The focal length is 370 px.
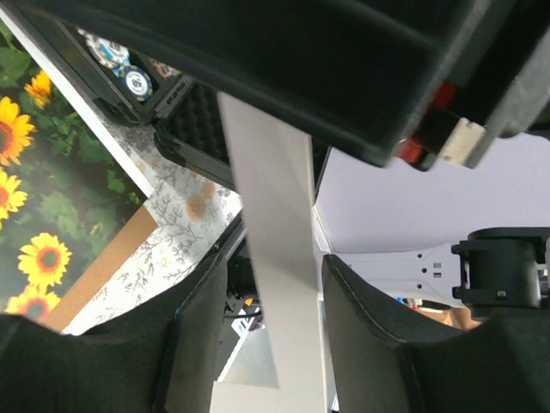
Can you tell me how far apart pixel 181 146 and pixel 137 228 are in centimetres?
11.7

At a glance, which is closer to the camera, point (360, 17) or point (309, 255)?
point (360, 17)

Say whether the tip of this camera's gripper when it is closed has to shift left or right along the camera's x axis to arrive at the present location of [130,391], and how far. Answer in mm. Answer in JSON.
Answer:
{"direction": "left", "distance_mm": 23}

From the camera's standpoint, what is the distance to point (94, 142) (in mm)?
421

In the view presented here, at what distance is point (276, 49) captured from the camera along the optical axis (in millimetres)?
68

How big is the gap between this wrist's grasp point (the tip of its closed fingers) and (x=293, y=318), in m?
0.03

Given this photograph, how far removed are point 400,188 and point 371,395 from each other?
735mm

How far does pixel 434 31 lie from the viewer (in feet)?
0.21

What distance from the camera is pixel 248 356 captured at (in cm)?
61.1

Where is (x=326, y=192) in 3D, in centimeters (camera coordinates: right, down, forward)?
(11.6, -3.2, 83.9)

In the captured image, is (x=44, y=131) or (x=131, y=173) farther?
(x=131, y=173)

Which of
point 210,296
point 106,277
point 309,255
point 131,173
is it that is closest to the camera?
point 210,296

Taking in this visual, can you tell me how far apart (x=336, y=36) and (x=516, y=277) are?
36.8 cm

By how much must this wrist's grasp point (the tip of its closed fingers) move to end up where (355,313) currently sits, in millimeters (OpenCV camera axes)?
(18, 4, -65)

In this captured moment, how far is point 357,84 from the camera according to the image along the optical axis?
67mm

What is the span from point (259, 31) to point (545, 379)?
6.5 cm

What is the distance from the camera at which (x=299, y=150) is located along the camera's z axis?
0.11m

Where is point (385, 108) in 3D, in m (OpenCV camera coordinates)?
(0.020, -0.018, 0.068)

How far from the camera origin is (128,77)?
414 mm

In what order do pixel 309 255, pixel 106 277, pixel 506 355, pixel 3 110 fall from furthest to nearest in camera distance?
pixel 106 277
pixel 3 110
pixel 309 255
pixel 506 355

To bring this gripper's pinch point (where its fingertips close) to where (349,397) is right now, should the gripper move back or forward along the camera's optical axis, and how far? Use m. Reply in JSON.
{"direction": "back", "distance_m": 0.062}

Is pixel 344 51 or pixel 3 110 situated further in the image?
pixel 3 110

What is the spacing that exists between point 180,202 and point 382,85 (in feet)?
1.58

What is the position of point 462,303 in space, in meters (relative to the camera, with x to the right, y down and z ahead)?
(0.187, 0.096, 0.361)

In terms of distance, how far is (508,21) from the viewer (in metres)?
0.07

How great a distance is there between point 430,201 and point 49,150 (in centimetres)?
66.5

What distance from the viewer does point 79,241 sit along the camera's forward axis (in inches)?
15.60
